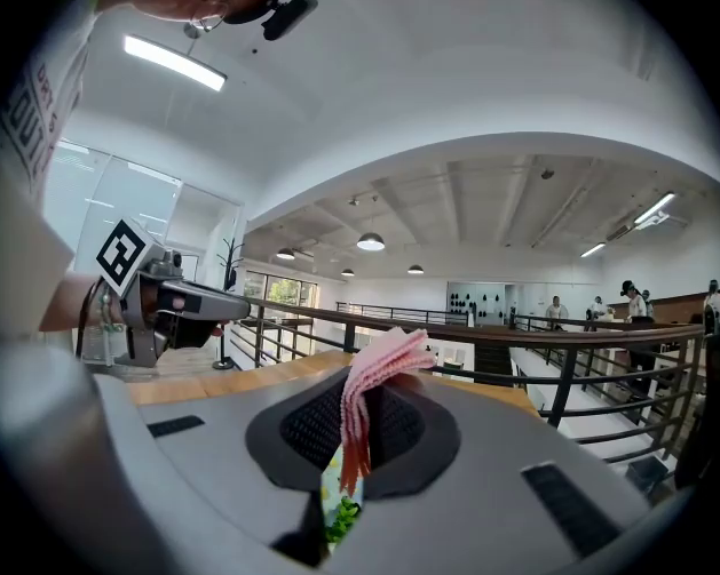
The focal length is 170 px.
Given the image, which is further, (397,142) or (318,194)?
(318,194)

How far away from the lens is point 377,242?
2966mm

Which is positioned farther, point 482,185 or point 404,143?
point 482,185

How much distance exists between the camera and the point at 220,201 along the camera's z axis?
1948 millimetres

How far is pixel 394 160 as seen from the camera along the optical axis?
1064 millimetres

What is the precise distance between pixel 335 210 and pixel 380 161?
3.38 metres

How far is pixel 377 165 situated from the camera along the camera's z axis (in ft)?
3.71

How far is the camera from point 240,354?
83.71 inches

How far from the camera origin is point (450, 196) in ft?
10.76

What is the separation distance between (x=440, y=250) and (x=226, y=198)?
19.607 feet

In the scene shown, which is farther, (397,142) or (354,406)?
(397,142)

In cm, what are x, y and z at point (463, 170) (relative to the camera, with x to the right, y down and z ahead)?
(189.4, -213.6, 252.5)

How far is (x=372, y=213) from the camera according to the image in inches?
167.52

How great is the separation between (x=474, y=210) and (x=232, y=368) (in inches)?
221.91

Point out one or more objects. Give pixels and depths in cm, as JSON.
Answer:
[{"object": "pink cloth", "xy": [381, 360], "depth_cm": 7.8}]

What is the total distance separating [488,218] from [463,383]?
15.548 ft

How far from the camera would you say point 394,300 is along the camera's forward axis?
643.2cm

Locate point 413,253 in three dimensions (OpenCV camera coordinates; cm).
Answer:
(195.6, -124.6, 606.1)
